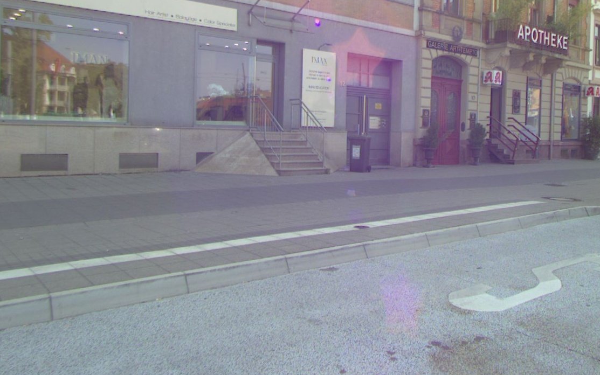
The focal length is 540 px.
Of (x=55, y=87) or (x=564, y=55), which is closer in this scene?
(x=55, y=87)

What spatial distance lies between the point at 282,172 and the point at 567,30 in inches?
637

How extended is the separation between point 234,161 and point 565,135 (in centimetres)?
1789

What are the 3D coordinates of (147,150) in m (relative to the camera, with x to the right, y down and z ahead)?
(-3.61, -0.86, 13.05)

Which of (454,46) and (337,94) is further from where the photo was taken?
(454,46)

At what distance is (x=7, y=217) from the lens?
7.32m

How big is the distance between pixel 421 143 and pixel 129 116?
396 inches

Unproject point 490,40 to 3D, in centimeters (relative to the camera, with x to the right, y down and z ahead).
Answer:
(753, -557, 2030)

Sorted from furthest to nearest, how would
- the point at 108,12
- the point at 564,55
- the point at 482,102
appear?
the point at 564,55 > the point at 482,102 > the point at 108,12

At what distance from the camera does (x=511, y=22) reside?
1972 centimetres

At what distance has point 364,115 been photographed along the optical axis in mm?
17760

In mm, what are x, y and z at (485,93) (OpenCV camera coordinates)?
(7426, -3582, 20660)

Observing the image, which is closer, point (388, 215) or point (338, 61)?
point (388, 215)

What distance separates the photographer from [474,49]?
1963 centimetres

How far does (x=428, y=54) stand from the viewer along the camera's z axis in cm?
1826

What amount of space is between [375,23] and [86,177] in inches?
394

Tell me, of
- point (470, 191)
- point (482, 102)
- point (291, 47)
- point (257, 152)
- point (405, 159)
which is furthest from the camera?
point (482, 102)

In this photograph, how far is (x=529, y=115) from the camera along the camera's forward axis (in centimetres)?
2279

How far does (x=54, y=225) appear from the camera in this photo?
6.93 metres

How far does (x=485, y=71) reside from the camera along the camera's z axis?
2028cm

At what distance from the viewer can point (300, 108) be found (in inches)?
610

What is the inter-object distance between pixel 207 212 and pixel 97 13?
6.60 m

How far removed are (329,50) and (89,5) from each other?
6837mm
